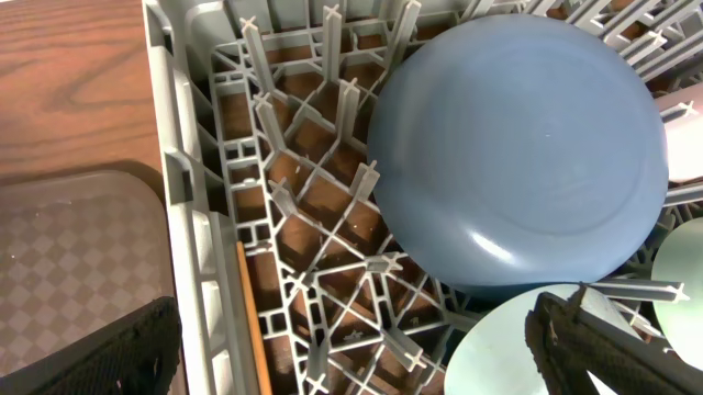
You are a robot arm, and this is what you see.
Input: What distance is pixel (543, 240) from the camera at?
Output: 7.7 inches
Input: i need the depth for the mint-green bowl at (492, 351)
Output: 7.4 inches
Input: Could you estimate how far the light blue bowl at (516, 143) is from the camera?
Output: 8.0 inches
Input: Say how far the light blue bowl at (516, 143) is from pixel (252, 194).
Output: 7.6 inches
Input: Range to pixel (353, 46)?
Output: 12.2 inches
